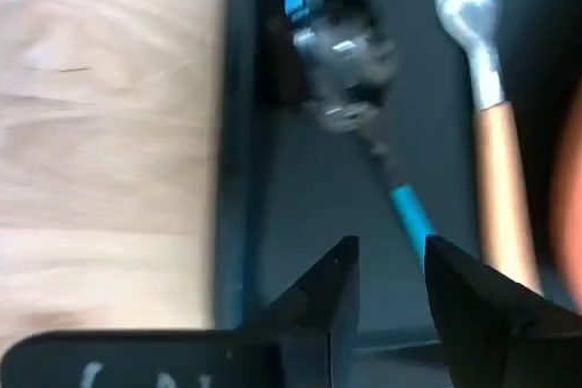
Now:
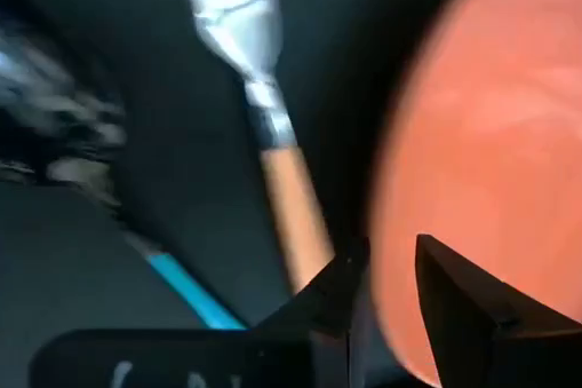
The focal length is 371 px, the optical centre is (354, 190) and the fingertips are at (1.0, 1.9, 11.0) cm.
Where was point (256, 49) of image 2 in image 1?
[482, 20]
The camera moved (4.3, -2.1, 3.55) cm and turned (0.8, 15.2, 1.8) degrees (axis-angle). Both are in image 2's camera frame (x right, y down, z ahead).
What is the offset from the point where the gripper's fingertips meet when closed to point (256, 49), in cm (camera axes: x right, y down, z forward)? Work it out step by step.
In image 1: (482, 20)
Lens distortion: small
Corrected for the turn = (482, 20) rotated by (-0.8, -15.2, -1.8) degrees = (374, 32)
Disparity in x = 374 − 256 = 118 px
Pixels from centre = 374 − 354 = 20 px
Depth = (focal length × move right − pixels from centre × move ahead) / disparity = (371 × 4.3 − 20 × 3.55) / 118 = (1595.3 − 71) / 118 = 1524.3 / 118 = 12.9 cm
Right of the camera = (x − centre x) × depth / focal length = (256 − 354) × 12.9 / 371 = -3.4 cm
Down from the camera = (y − centre y) × depth / focal length = (49 − 190) × 12.9 / 371 = -4.9 cm
Offset = (right, down, depth) − fingertips = (-3.4, -4.9, 12.9) − (1.0, 1.9, 11.0) = (-4.4, -6.8, 1.9) cm
Would closing now pinch that exact spot? no
